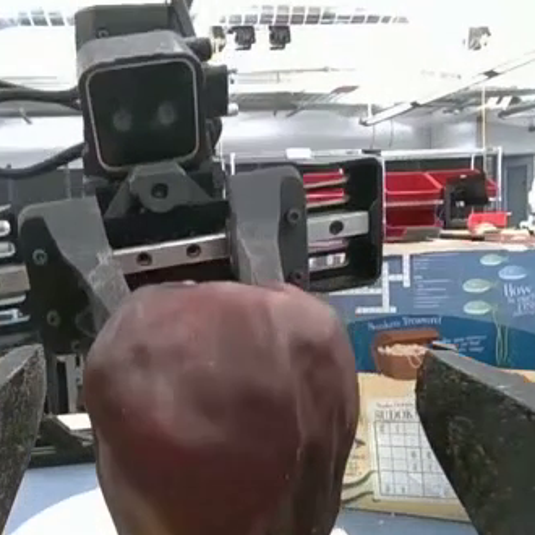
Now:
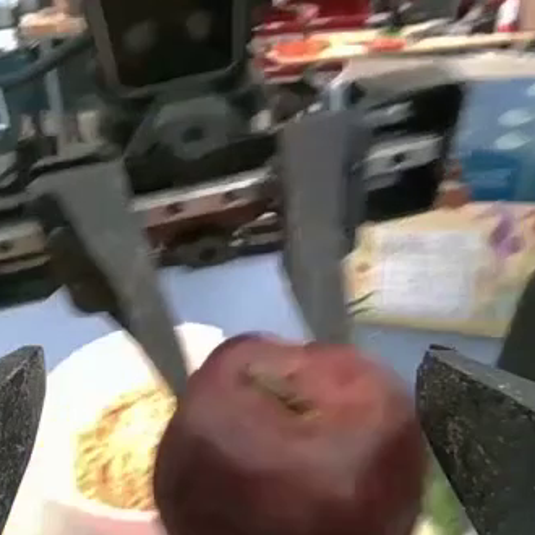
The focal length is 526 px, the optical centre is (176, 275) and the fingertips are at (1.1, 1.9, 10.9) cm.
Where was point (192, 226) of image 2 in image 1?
[160, 277]
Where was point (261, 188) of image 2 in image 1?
[221, 243]
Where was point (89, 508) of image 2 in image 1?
out of view
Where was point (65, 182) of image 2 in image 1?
[49, 208]
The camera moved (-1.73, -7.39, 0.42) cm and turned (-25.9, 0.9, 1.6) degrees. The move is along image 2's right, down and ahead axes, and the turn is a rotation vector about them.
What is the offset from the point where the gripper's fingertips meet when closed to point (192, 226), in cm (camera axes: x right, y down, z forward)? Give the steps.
Same point in image 1: (160, 277)
Lens distortion: small
With the camera's turn undone = (160, 277) rotated by (25.9, -0.9, -1.6) degrees = (146, 23)
Shift in y = 23 − 226 = -203 px
Pixels from centre = 23 − 275 = -252 px
Depth = (focal length × move down − pixels from centre × move ahead) / shift = (526 × (-7.39) − (-252) × 0.42) / (-203) = (-3887.14 − (-105.84)) / (-203) = -3781.3 / (-203) = 18.6 cm
Right of the camera = (x − centre x) × depth / focal length = (192 − 176) × 18.6 / 526 = 0.6 cm
Down from the camera = (y − centre y) × depth / focal length = (226 − 275) × 18.6 / 526 = -1.7 cm
From the fingertips = (right, down, depth) − fingertips = (0.6, -1.7, 18.6) − (1.1, 1.9, 10.9) = (-0.5, -3.6, 7.7) cm
Between the fingers? no
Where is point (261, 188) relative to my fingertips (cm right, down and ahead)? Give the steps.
Same point in image 1: (221, 243)
Lens distortion: small
With the camera's turn undone = (221, 243) rotated by (25.9, -0.9, -1.6) degrees = (214, -22)
Shift in y = -22 − 188 = -210 px
Pixels from centre = -22 − 275 = -297 px
Depth = (focal length × move down − pixels from centre × move ahead) / shift = (526 × (-7.39) − (-297) × 0.42) / (-210) = (-3887.14 − (-124.74)) / (-210) = -3762.4 / (-210) = 17.9 cm
Right of the camera = (x − centre x) × depth / focal length = (261 − 176) × 17.9 / 526 = 2.9 cm
Down from the camera = (y − centre y) × depth / focal length = (188 − 275) × 17.9 / 526 = -3.0 cm
From the fingertips = (right, down, depth) − fingertips = (2.9, -3.0, 17.9) − (1.1, 1.9, 10.9) = (1.8, -4.9, 7.0) cm
Between the fingers? no
